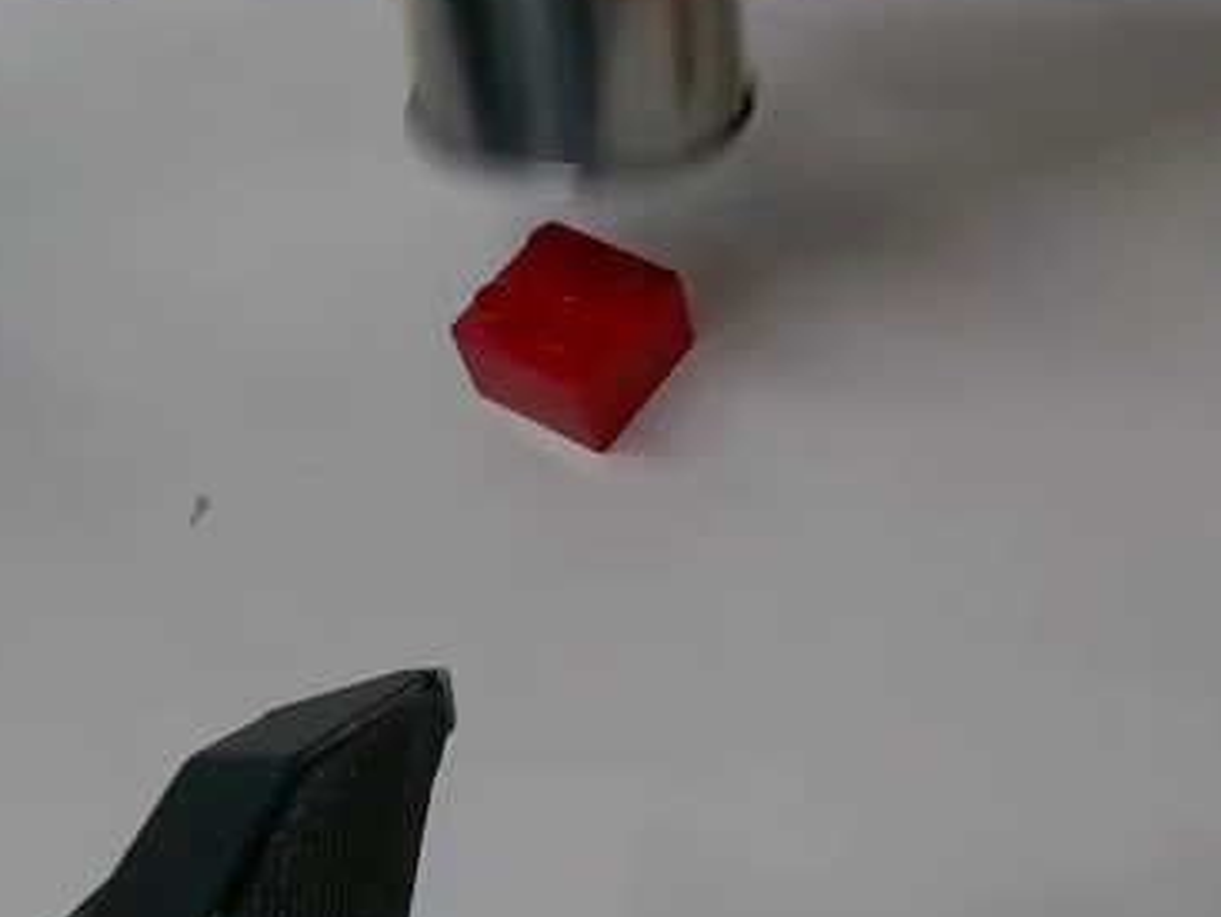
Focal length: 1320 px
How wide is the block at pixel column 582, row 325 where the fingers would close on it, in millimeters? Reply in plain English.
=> I'd estimate 35mm.
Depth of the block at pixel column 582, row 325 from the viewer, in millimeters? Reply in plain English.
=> 240mm, roughly.
